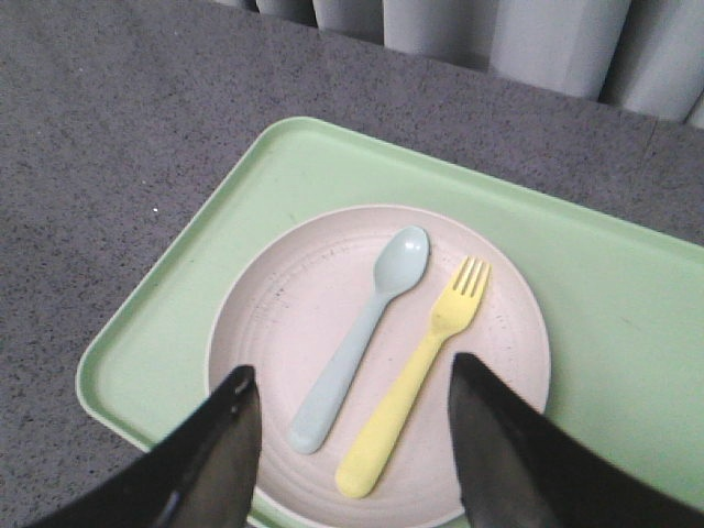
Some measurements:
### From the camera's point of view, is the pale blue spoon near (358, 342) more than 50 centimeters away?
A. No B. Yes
A

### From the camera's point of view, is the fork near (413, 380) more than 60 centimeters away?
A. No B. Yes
A

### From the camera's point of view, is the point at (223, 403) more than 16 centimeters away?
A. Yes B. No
B

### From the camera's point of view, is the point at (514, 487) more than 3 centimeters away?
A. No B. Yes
B

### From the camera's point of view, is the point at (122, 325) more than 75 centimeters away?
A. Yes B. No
B

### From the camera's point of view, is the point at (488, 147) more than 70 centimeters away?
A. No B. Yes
A

